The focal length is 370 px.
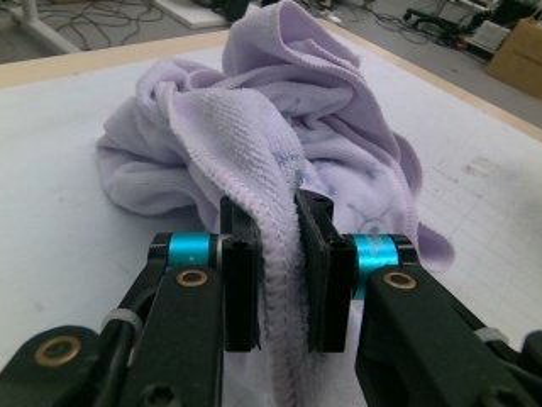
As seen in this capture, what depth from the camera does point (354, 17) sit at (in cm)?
301.9

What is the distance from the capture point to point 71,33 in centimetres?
170.5

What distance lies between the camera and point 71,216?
0.672ft

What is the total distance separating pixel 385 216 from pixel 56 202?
0.600 ft

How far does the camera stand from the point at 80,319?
16.5 cm

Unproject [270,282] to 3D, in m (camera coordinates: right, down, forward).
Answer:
(0.000, 0.018, 0.085)

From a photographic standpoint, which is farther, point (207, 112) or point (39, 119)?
point (39, 119)

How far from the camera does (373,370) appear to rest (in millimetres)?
73

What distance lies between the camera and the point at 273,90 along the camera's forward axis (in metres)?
0.196

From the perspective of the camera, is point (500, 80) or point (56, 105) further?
point (500, 80)

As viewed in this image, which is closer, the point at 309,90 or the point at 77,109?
the point at 309,90

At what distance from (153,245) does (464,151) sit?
1.258 feet

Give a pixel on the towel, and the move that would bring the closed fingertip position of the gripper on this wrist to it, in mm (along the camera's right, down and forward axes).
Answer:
[285,94], offset (8, -65, 82)

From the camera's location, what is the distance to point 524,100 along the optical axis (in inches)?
100.28

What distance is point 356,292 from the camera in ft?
0.274

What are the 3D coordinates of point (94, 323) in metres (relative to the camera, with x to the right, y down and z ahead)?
(-0.083, 0.056, 0.166)

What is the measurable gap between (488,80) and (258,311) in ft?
10.245

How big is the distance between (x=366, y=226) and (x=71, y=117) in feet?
0.756
